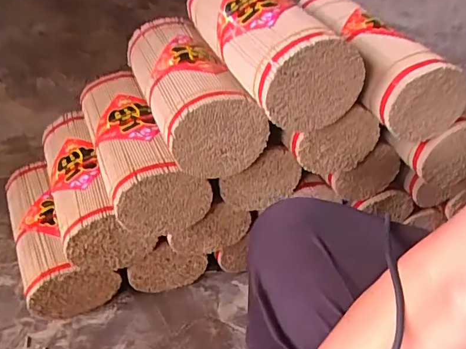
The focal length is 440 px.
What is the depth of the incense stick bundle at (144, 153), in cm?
73.7
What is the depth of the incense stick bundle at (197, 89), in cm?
69.6
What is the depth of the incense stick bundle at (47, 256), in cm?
84.3
